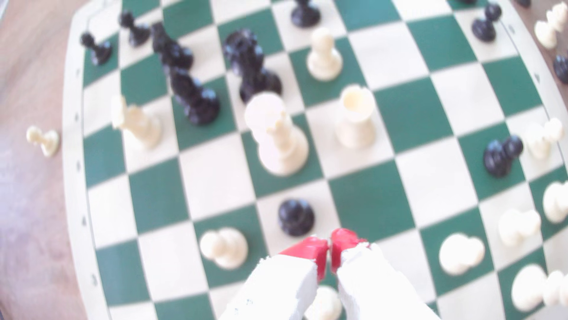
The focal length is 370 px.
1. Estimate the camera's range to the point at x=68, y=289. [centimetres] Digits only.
17.9
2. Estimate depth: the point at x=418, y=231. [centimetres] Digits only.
17.0
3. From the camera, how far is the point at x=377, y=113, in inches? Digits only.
7.3
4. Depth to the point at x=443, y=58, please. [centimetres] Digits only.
18.8
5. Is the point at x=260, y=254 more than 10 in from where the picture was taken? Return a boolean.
false
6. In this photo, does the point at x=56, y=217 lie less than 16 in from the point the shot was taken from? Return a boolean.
true
